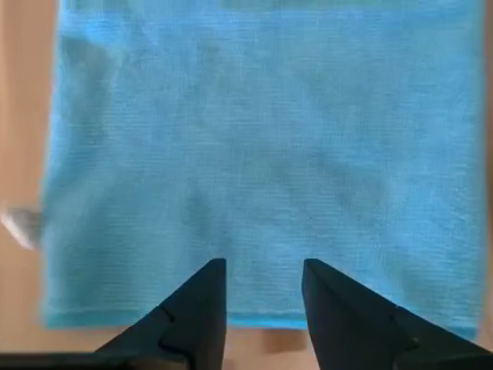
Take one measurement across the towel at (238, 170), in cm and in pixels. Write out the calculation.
Physical size ~ 20.3 cm
Edge pixels: (44, 170), (484, 170)
Size in the image = 484 - 44 = 440 px
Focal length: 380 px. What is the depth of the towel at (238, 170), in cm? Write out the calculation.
Depth = focal length * physical size / size in the image = 380 * 20.3 / 440 = 17.5 cm
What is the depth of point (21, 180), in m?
0.18
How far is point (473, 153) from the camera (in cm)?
16.7
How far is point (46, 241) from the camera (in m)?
0.17
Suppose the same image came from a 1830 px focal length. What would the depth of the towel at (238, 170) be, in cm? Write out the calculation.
Depth = focal length * physical size / size in the image = 1830 * 20.3 / 440 = 84.4 cm
